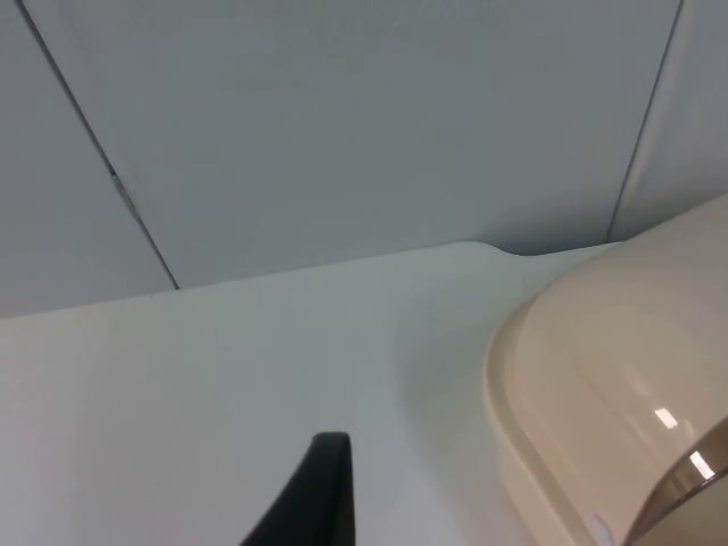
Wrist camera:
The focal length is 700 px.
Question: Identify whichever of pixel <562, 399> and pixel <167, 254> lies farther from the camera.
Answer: Pixel <167, 254>.

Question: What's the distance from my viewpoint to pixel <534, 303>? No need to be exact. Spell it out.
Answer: Thirty-eight centimetres.

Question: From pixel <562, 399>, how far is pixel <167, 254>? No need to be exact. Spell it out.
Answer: Thirty-six centimetres.

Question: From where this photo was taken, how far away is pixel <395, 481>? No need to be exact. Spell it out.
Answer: Fifty centimetres.

